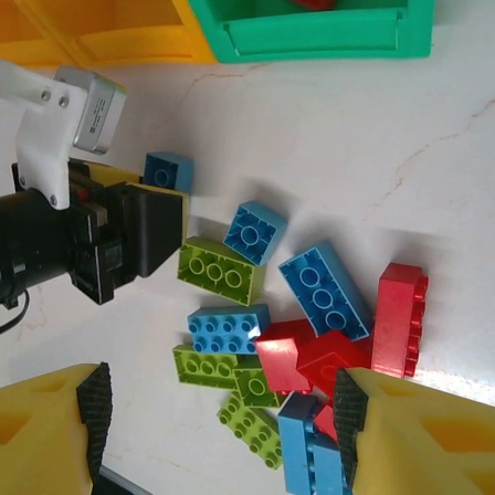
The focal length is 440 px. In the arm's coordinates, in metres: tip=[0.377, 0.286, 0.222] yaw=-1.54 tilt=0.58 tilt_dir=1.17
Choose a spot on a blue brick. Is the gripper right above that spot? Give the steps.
Blue brick: at (333, 304)
Where the gripper would land: (392, 219)
Offset right in the image ≈ -0.029 m
Offset up in the image ≈ -0.056 m
Image right, in the arm's axes = (cos(yaw), sin(yaw)) = (cos(-1.54), sin(-1.54)) = (0.031, -1.000)
Image up, in the arm's axes = (-sin(yaw), cos(yaw)) = (1.000, 0.031)
Move = offset right × image right + offset up × image up = -0.029 × (0.031, -1.000) + (-0.056) × (1.000, 0.031) = (-0.057, 0.027) m
New position = tip + move = (0.377, 0.286) + (-0.057, 0.027) = (0.320, 0.313) m
Distance to move = √((-0.057)² + 0.027²) = 0.063 m
Lined up (within 0.02 m)? 0.063 ≥ 0.02, so no
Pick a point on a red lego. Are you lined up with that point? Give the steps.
Red lego: at (401, 284)
Where the gripper would land: (392, 219)
Offset right in the image ≈ 0.012 m
Offset up in the image ≈ -0.029 m
Image right, in the arm's axes = (cos(yaw), sin(yaw)) = (cos(-1.54), sin(-1.54)) = (0.031, -1.000)
Image up, in the arm's axes = (-sin(yaw), cos(yaw)) = (1.000, 0.031)
Move = offset right × image right + offset up × image up = 0.012 × (0.031, -1.000) + (-0.029) × (1.000, 0.031) = (-0.029, -0.013) m
New position = tip + move = (0.377, 0.286) + (-0.029, -0.013) = (0.348, 0.273) m
Distance to move = √((-0.029)² + (-0.013)²) = 0.032 m
Lined up (within 0.02 m)? 0.032 ≥ 0.02, so no
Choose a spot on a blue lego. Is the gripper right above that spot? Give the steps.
Blue lego: at (256, 230)
Where the gripper would land: (392, 219)
Offset right in the image ≈ -0.081 m
Offset up in the image ≈ -0.012 m
Image right, in the arm's axes = (cos(yaw), sin(yaw)) = (cos(-1.54), sin(-1.54)) = (0.031, -1.000)
Image up, in the arm's axes = (-sin(yaw), cos(yaw)) = (1.000, 0.031)
Move = offset right × image right + offset up × image up = -0.081 × (0.031, -1.000) + (-0.012) × (1.000, 0.031) = (-0.015, 0.081) m
New position = tip + move = (0.377, 0.286) + (-0.015, 0.081) = (0.362, 0.367) m
Distance to move = √((-0.015)² + 0.081²) = 0.082 m
Lined up (within 0.02 m)? 0.082 ≥ 0.02, so no
